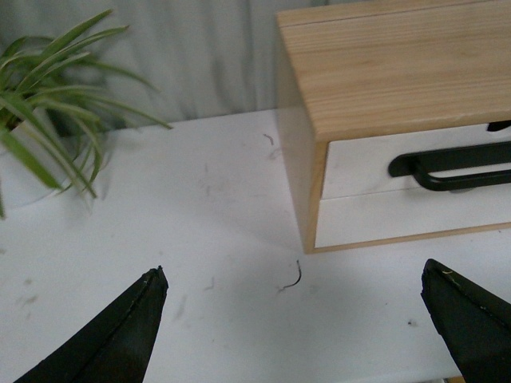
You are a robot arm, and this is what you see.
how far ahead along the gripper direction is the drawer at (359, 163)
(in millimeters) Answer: 173 mm
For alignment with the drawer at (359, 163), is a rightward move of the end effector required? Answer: Yes
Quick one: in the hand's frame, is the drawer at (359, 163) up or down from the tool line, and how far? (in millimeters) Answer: Down: 44 mm
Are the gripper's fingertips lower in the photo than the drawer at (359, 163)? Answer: Yes
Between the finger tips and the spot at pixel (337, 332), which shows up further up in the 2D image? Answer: The finger tips
